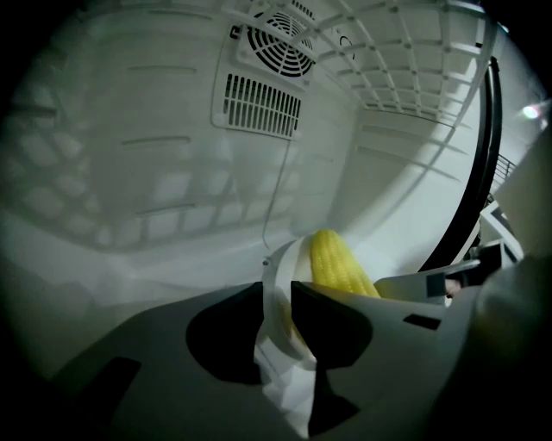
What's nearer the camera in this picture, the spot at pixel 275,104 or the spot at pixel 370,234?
the spot at pixel 275,104

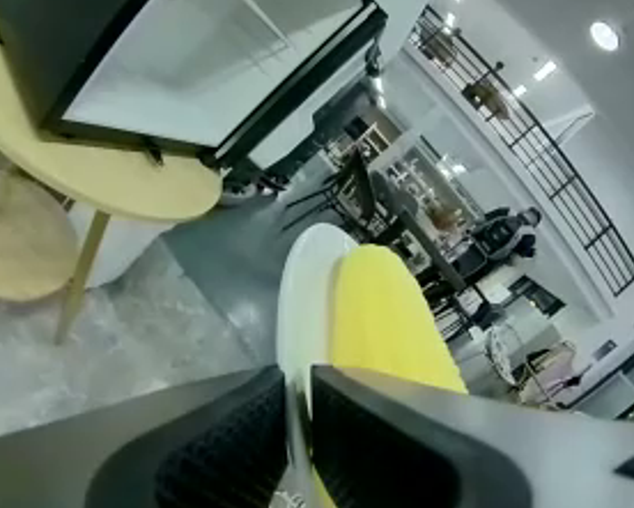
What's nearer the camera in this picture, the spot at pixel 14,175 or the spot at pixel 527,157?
the spot at pixel 14,175

